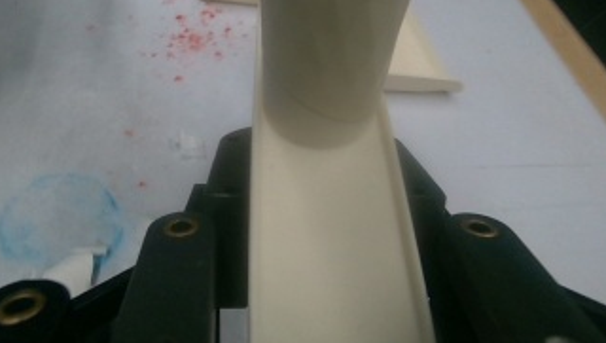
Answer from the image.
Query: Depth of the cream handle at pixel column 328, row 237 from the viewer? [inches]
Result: About 3.0in.
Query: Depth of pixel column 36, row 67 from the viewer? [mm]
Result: About 196mm.
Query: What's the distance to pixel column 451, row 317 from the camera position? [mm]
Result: About 70mm.
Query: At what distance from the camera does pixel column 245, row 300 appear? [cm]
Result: About 7.5cm.
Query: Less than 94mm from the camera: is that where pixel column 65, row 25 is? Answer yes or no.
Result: No.
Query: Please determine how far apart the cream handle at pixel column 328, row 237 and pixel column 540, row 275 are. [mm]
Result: About 33mm.
